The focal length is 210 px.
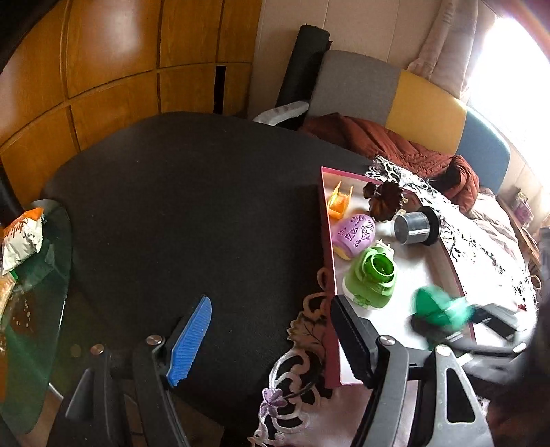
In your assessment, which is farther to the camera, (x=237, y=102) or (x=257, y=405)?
(x=237, y=102)

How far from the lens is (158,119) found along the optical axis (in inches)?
19.77

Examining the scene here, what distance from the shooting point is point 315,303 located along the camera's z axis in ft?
0.605

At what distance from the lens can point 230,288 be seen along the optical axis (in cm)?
18.5

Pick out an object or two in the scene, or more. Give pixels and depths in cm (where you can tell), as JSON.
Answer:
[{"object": "brown blanket", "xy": [395, 148], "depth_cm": 61.9}, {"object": "purple shell", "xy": [354, 234], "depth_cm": 21.2}, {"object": "black round table", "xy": [193, 213], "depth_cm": 24.4}, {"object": "grey cylinder", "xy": [416, 227], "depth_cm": 22.3}, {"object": "green round toy", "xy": [373, 277], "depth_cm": 16.5}, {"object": "snack bag", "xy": [22, 237]}]

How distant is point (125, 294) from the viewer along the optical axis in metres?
0.163

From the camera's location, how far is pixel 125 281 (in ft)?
0.564

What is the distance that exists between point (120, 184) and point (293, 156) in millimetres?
313

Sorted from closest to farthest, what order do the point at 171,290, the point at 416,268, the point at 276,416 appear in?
the point at 276,416 → the point at 171,290 → the point at 416,268

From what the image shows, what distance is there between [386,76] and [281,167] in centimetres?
82.7

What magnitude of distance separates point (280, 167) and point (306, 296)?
0.231 metres

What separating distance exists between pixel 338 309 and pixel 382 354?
0.124 ft

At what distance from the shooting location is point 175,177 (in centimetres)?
29.3

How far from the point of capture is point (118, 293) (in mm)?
162

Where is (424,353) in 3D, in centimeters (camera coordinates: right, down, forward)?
(6.6, 4.9, 6.3)

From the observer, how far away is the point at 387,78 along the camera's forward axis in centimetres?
62.0

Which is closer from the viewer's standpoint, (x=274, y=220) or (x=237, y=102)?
(x=274, y=220)

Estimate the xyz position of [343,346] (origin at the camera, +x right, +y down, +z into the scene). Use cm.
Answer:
(3.6, 5.2, 9.0)
